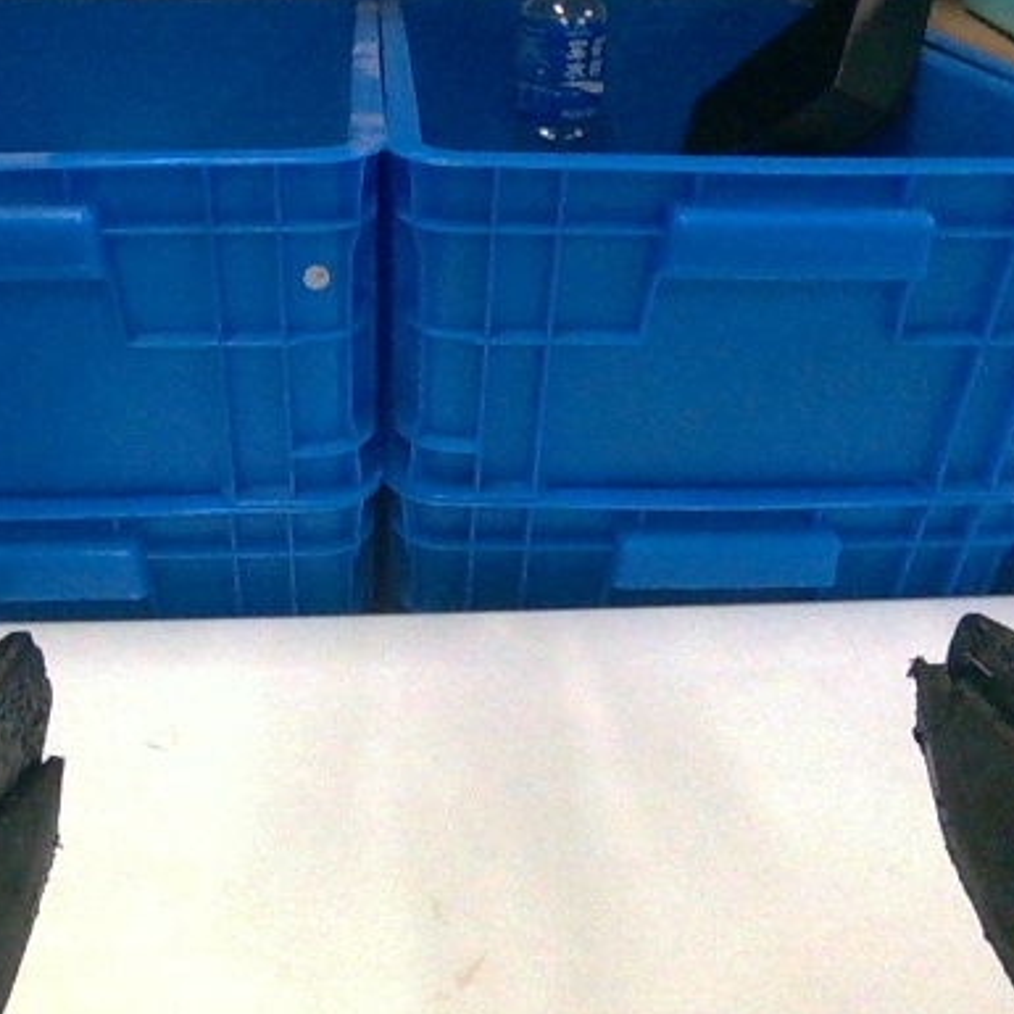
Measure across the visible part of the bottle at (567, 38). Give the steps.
True size: about 5.4 cm
Edges: (519, 35), (603, 41)
Apparent size = sqrt((603 - 519)^2 + (41 - 35)^2) = 84 px
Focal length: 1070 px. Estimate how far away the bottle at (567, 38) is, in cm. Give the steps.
Depth = focal length * true size / apparent size = 1070 * 5.4 / 84 = 68.8 cm
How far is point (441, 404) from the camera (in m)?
0.459
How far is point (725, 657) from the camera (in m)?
0.469
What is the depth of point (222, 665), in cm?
46.2
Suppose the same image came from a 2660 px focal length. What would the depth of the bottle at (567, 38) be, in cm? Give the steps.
Depth = focal length * true size / apparent size = 2660 * 5.4 / 84 = 171.0 cm
